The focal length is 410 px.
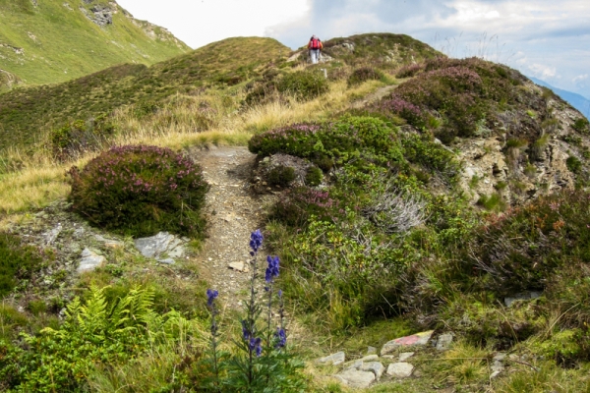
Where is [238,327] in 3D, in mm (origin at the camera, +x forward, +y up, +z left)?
(4555, -1470, 633)

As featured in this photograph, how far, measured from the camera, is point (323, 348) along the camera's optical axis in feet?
15.1

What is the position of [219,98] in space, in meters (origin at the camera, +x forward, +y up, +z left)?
(20.83, 5.01, 3.85)

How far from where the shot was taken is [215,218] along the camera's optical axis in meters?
7.32

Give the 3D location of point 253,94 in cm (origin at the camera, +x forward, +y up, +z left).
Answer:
(1786, 447, 183)

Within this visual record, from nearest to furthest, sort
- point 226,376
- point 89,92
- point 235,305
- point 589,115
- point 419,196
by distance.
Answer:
point 226,376, point 235,305, point 419,196, point 589,115, point 89,92

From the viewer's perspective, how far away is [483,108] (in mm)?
13359

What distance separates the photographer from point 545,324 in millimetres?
3359

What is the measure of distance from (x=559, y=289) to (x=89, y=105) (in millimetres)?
42337

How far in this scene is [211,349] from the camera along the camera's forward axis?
290 cm

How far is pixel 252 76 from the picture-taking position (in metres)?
28.2

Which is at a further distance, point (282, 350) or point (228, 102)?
point (228, 102)

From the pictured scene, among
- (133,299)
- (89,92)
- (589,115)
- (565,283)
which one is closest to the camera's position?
(565,283)

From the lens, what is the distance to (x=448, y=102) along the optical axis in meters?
12.8

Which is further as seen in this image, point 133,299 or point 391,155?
point 391,155

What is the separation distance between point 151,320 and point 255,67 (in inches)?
1165

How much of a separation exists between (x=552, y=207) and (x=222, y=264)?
4.48 meters

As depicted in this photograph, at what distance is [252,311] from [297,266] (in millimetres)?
3749

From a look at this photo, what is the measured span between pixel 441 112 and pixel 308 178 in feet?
21.4

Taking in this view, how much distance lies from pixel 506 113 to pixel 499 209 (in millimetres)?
5295

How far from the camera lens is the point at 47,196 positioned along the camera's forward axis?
269 inches

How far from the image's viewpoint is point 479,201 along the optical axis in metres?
10.6

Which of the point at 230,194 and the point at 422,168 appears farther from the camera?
the point at 422,168
